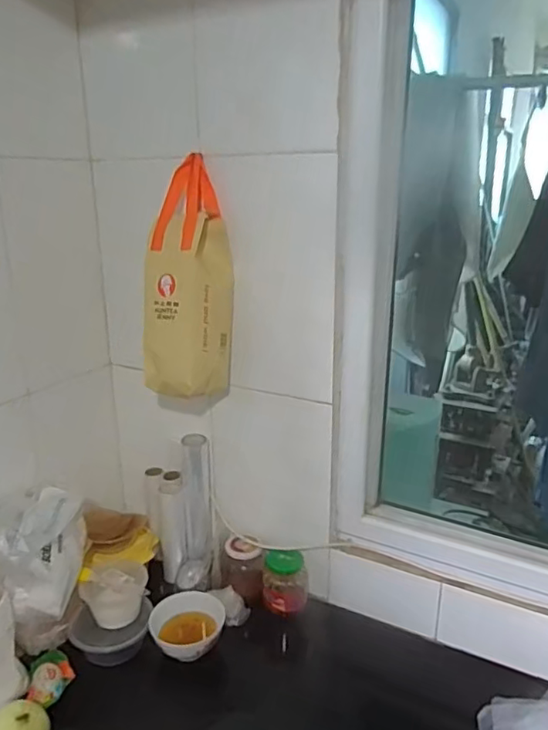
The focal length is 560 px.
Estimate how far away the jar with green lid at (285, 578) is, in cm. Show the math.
Edges: (285, 550), (285, 615)
Physical size ~ 12.1 cm
Apparent size = 615 - 550 = 65 px
Depth = focal length * physical size / apparent size = 560 * 12.1 / 65 = 104.2 cm
